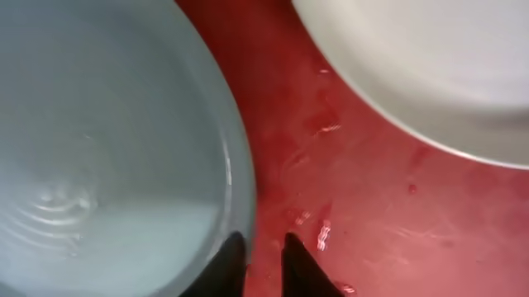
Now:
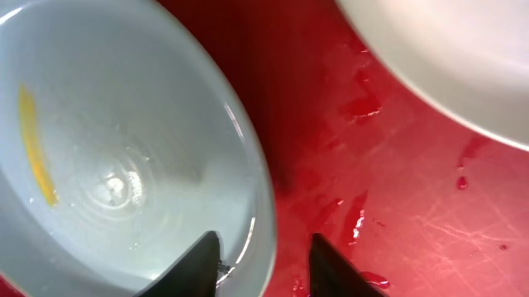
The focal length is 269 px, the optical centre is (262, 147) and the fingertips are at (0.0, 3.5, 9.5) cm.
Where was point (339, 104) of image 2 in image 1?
[303, 120]
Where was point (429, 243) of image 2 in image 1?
[386, 246]
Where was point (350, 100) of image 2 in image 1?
[312, 116]
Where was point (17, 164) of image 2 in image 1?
out of view
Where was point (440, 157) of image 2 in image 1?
[392, 167]
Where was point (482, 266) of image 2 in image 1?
[431, 262]
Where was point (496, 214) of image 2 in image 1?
[440, 215]
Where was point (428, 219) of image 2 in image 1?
[385, 224]
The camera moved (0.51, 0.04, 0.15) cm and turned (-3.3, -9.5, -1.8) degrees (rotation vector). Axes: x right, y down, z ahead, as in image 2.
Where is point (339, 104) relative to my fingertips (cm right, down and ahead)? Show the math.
In image 1: (303, 120)
Lens distortion: small
Corrected for the turn = (303, 120) rotated by (3.3, 9.5, 1.8) degrees = (352, 105)
Disparity in x = 352 − 339 = 13 px
Pixels from centre = 352 − 262 = 90 px
Depth = (focal length × move right − pixels from centre × move ahead) ÷ disparity = (269 × 0.51 − 90 × 0.15) ÷ 13 = (137.19 − 13.5) ÷ 13 = 123.69 ÷ 13 = 9.5 cm
Right of the camera = (x − centre x) × depth ÷ focal length = (339 − 262) × 9.5 ÷ 269 = 2.7 cm
Down from the camera = (y − centre y) × depth ÷ focal length = (104 − 147) × 9.5 ÷ 269 = -1.5 cm
Offset = (right, down, depth) − fingertips = (2.7, -1.5, 9.5) − (0.0, 3.5, 9.5) = (2.7, -5.0, 0.0) cm
If I closed now, would that point be between the fingertips? no
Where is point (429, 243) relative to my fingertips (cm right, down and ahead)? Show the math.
In image 1: (386, 246)
Lens distortion: small
Corrected for the turn = (386, 246) rotated by (3.3, 9.5, 1.8) degrees = (438, 242)
Disparity in x = 438 − 429 = 9 px, too small to triangulate
Depth by eye ≈ 10.8 cm
Right of the camera = (x − centre x) × depth ÷ focal length = (429 − 262) × 10.8 ÷ 269 = 6.7 cm
Down from the camera = (y − centre y) × depth ÷ focal length = (243 − 147) × 10.8 ÷ 269 = 3.9 cm
Offset = (right, down, depth) − fingertips = (6.7, 3.9, 10.8) − (0.0, 3.5, 9.5) = (6.7, 0.4, 1.3) cm
If I closed now, would that point be between the fingertips? no
